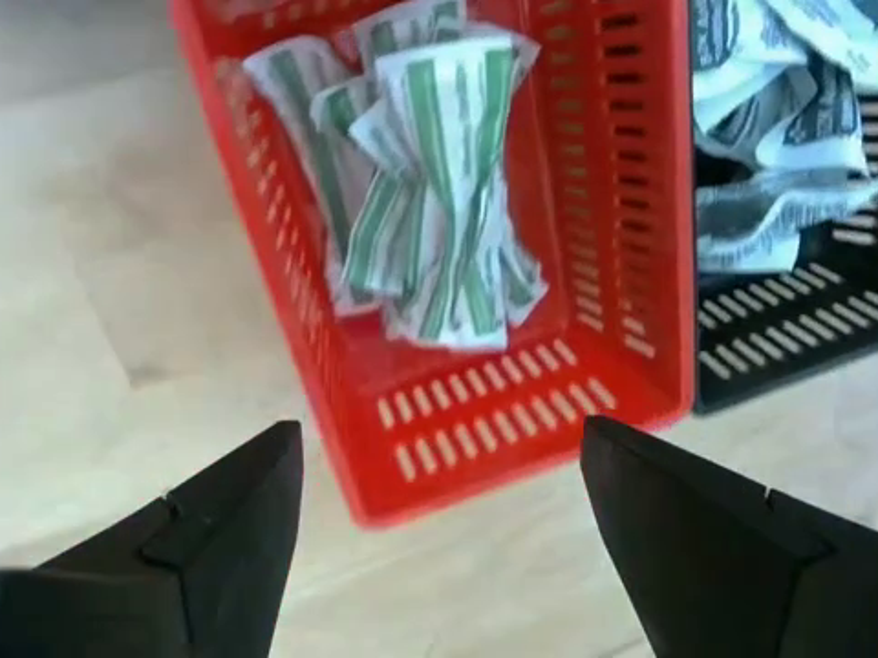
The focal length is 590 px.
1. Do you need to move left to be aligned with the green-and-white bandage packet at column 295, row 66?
yes
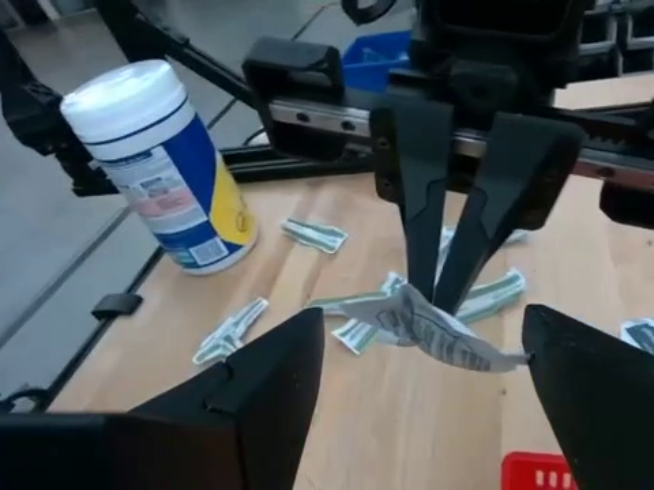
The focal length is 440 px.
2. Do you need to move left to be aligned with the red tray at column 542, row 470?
no
